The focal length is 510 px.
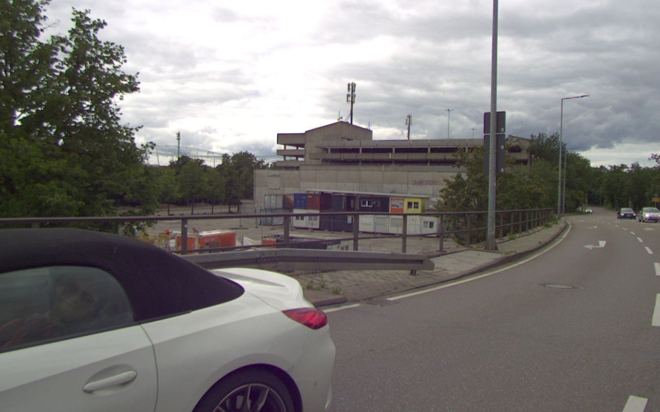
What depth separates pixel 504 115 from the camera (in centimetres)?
1477

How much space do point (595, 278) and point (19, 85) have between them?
17.9 metres

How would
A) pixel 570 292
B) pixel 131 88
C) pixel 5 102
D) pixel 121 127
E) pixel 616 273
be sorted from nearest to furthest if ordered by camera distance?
pixel 570 292
pixel 616 273
pixel 5 102
pixel 131 88
pixel 121 127

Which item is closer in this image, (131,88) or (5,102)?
(5,102)

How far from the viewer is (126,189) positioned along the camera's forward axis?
57.9 ft

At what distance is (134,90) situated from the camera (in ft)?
58.5

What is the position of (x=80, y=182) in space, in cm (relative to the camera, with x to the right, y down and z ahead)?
(-868, -80, 1717)

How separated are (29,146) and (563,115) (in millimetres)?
46534

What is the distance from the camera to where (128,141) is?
19.8 meters

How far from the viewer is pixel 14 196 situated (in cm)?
1475

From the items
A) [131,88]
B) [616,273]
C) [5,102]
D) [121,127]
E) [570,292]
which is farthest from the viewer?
[121,127]

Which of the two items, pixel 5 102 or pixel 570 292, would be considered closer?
pixel 570 292

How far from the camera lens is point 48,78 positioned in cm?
1610

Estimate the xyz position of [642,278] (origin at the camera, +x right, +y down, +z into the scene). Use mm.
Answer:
(6268, 1402, 10867)

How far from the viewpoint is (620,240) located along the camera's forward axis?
2189 centimetres

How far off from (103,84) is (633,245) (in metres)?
19.5

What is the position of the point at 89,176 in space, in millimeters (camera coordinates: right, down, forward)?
(-8037, -943, 16483)

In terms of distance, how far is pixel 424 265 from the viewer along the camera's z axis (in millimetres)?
10137

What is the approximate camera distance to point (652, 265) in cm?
1326

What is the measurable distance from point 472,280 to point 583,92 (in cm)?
4542

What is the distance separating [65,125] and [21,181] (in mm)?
2403

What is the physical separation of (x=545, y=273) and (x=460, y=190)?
70.5 feet

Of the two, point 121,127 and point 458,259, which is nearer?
point 458,259
